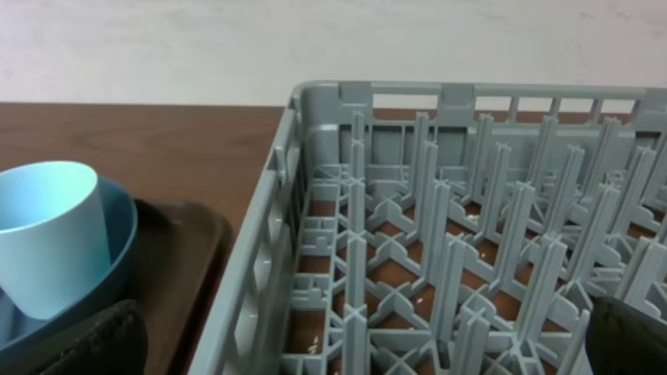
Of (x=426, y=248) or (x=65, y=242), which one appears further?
(x=426, y=248)

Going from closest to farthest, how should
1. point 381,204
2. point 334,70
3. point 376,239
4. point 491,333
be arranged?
1. point 491,333
2. point 376,239
3. point 381,204
4. point 334,70

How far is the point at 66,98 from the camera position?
629 millimetres

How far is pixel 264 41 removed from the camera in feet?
1.874

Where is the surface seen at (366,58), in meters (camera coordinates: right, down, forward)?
(0.043, -0.165, 0.574)

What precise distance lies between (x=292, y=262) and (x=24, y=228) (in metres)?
0.157

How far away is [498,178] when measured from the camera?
359 mm

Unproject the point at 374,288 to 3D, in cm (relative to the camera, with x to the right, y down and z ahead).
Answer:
(2.9, 6.9, 31.2)

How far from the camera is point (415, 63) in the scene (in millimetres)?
573

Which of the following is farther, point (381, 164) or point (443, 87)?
point (381, 164)

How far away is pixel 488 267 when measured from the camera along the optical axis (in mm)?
325

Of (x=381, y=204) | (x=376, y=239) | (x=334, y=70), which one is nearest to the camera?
(x=376, y=239)

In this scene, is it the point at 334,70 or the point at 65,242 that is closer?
the point at 65,242

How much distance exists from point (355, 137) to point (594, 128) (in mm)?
223

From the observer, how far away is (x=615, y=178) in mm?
414

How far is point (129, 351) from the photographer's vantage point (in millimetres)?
89

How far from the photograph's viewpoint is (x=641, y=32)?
20.97 inches

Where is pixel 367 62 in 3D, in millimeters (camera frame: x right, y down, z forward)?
(45, -161, 577)

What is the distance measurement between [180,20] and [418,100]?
316mm

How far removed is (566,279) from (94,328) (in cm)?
31.8

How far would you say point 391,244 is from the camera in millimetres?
347

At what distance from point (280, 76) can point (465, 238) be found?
1.126 feet

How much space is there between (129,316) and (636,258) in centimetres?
25.1
